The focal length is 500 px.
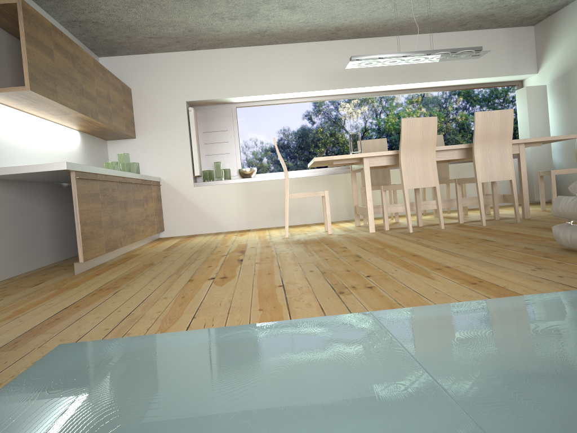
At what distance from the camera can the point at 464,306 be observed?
5.80 ft

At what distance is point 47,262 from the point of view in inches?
175

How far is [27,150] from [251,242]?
213cm

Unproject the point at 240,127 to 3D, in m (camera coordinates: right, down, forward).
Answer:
(-0.69, -1.06, 7.15)

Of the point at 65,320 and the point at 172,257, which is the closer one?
the point at 65,320

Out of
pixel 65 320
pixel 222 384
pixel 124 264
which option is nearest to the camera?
pixel 222 384

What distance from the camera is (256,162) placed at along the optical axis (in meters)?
7.17

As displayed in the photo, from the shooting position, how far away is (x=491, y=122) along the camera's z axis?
4438 millimetres

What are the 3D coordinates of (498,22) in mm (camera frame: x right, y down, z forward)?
(2804, -2379, 6654)

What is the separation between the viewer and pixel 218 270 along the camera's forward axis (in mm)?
3205

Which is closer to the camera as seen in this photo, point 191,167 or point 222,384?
point 222,384

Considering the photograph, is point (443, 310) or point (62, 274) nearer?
point (443, 310)

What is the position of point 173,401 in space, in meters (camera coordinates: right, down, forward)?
(-0.27, 0.46, 1.16)

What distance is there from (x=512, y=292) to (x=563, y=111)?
5.50m

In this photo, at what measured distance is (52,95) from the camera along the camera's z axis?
3.96 meters

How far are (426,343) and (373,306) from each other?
0.49 m

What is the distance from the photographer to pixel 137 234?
523 cm

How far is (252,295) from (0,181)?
8.39 ft

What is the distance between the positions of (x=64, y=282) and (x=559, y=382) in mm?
3031

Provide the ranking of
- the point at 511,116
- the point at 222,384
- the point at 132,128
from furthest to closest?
1. the point at 132,128
2. the point at 511,116
3. the point at 222,384

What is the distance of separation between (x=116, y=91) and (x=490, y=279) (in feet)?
16.4

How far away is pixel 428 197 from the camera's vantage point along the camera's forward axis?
22.6 feet

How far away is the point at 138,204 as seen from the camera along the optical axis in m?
5.37
